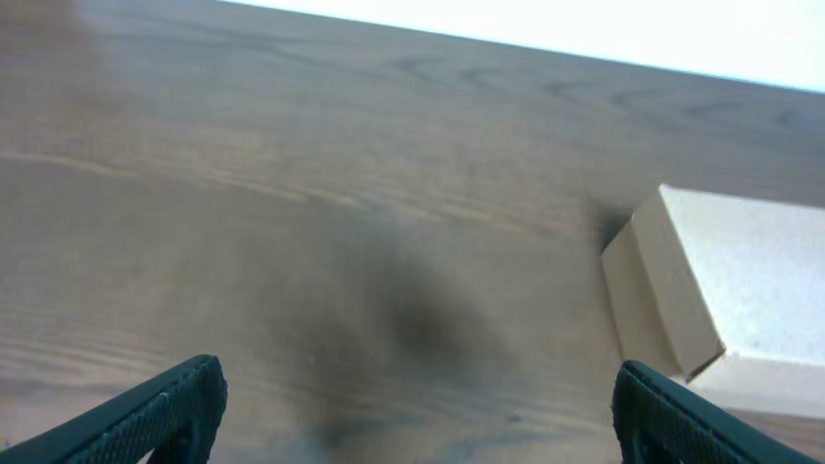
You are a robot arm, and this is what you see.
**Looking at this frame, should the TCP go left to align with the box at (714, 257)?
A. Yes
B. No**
B. No

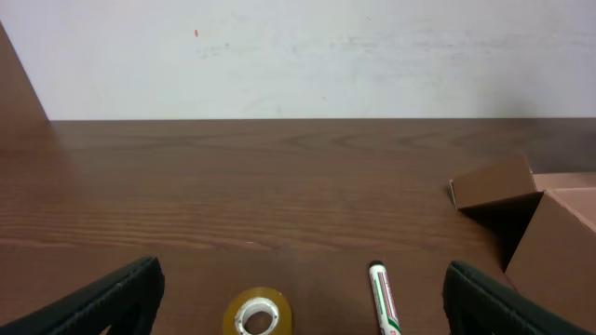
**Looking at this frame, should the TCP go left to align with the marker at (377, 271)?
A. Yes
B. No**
B. No

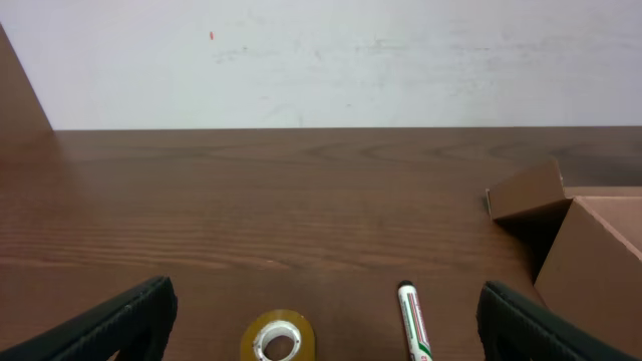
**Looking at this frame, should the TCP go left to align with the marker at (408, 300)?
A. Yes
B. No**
B. No

